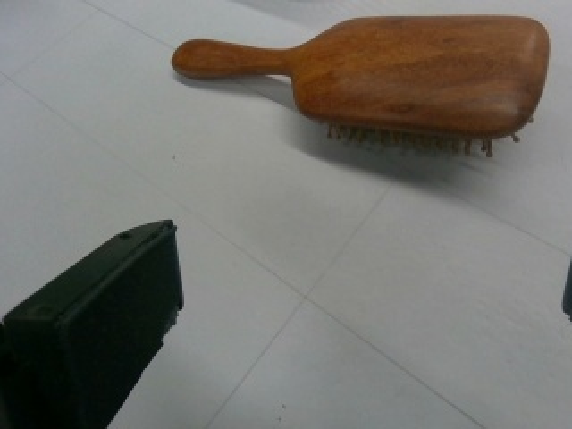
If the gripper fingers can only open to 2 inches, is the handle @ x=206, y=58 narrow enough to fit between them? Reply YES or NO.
YES.
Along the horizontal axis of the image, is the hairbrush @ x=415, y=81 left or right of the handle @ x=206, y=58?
Right.
